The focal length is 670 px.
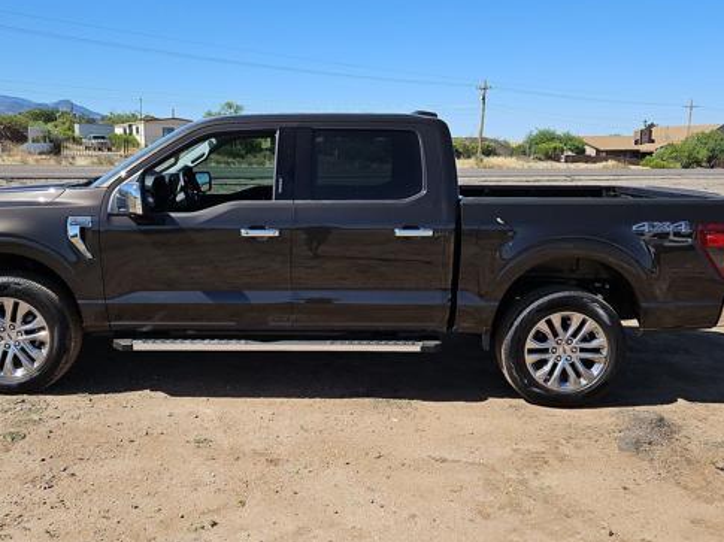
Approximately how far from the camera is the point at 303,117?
15.5 feet

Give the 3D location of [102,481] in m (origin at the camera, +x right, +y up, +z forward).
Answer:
(-1.39, -1.13, 3.55)

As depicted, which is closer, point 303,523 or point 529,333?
point 303,523

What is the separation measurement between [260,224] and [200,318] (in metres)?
0.80

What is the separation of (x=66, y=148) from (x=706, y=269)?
7036cm

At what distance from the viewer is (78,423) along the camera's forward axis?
4213 mm

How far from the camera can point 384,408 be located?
4.68 meters

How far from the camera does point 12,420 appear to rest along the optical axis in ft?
13.8

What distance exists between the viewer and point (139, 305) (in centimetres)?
462

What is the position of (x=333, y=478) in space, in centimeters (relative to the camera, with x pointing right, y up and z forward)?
(-16, -113, 371)

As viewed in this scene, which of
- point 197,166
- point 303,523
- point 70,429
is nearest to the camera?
point 303,523

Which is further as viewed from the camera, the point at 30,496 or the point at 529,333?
the point at 529,333

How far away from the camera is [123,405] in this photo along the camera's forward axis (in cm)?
453

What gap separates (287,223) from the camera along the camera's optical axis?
15.0 ft

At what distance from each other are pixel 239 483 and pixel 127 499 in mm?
578

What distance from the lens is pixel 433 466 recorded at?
3891 millimetres

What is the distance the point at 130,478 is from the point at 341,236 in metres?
2.01

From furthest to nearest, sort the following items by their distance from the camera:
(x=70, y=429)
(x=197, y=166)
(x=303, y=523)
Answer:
(x=197, y=166), (x=70, y=429), (x=303, y=523)

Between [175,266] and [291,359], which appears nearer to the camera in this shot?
[175,266]

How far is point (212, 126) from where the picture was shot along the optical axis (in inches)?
184

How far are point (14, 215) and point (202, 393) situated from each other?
5.95ft

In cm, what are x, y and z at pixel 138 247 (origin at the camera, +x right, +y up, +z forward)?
(-155, 16, 453)

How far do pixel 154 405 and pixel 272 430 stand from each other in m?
0.91
